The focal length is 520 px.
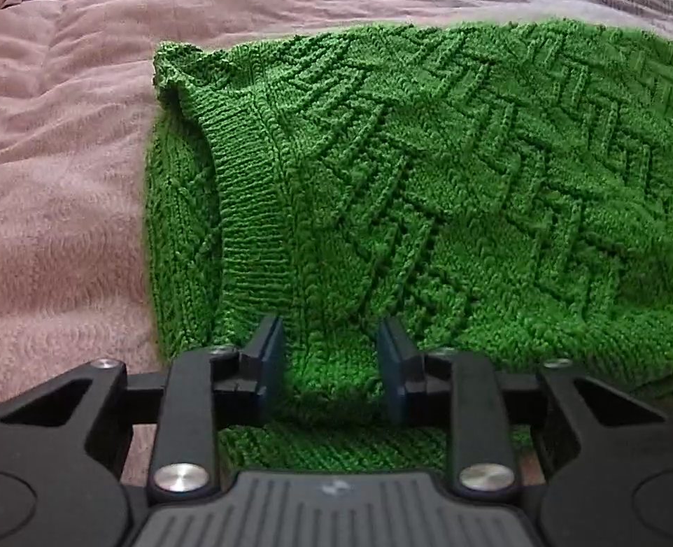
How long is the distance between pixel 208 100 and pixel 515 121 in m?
0.160

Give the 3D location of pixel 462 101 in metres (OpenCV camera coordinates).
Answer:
(0.064, -0.086, 0.248)

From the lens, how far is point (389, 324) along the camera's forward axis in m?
0.131

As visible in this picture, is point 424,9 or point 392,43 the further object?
point 424,9

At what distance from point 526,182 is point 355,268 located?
0.092 m

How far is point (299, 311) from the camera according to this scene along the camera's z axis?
0.175m

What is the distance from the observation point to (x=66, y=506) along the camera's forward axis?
2.15 inches

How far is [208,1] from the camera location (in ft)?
1.472

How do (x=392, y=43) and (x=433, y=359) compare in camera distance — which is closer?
(x=433, y=359)

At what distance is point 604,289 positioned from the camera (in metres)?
0.180

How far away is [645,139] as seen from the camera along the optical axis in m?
0.239

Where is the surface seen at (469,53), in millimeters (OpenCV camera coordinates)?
(78, -127, 280)

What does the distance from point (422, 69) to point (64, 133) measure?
0.734ft

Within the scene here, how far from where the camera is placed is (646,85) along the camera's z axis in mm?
276

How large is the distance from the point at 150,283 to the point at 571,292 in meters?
0.162

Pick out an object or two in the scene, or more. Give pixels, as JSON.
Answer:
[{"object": "ribbed band", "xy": [245, 205]}, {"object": "green cable-knit sweater", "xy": [454, 178]}]

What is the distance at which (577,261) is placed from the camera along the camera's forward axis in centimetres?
19.1
